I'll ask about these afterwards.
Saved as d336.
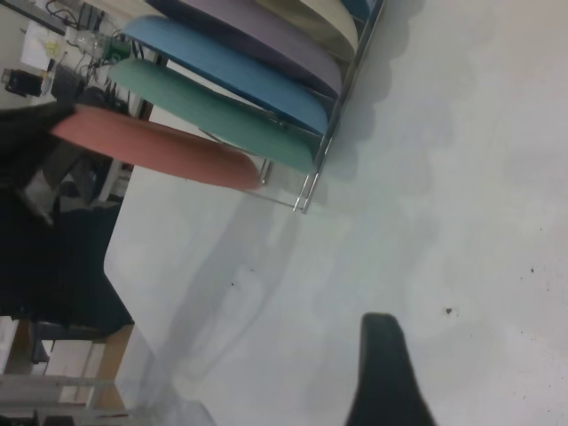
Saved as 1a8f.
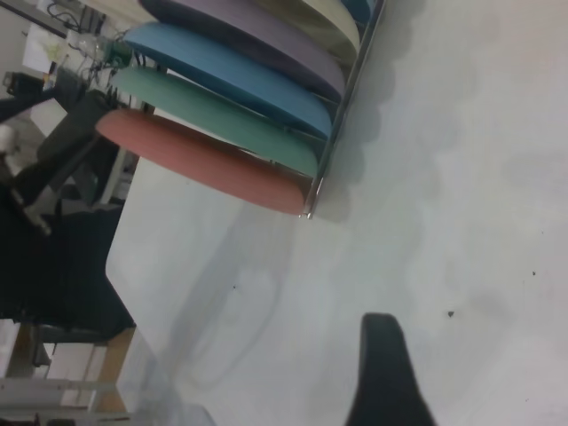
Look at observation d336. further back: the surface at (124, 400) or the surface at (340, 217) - The surface at (124, 400)
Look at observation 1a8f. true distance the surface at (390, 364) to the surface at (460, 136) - 1.1ft
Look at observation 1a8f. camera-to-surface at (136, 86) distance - 1.3ft
